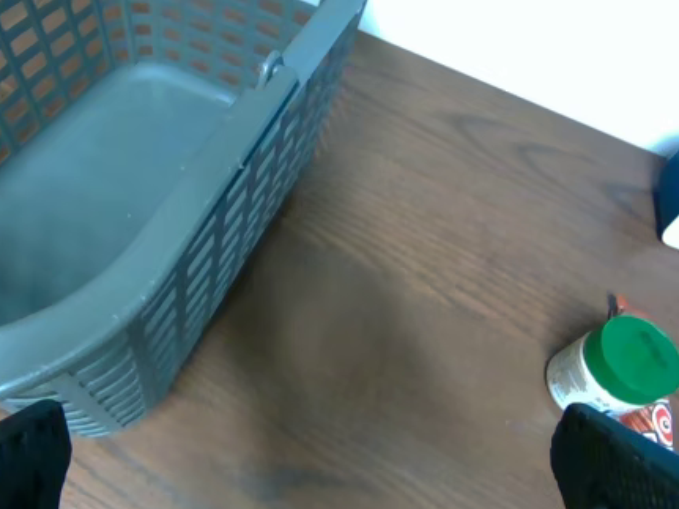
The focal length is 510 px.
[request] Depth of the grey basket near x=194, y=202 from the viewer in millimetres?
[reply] Around 166 mm.
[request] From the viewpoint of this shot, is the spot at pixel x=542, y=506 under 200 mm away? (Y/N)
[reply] N.
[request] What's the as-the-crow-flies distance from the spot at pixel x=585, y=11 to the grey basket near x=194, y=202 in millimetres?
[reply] Around 584 mm.
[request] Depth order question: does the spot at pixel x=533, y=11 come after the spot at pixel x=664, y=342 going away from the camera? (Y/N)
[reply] Y.
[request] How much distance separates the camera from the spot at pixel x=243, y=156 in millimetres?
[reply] Around 180 mm.
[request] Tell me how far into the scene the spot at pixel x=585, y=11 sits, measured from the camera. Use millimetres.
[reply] Around 582 mm.
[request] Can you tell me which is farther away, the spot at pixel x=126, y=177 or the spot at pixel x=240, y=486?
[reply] The spot at pixel x=126, y=177.
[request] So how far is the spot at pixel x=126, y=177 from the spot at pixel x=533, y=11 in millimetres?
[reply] Around 491 mm.
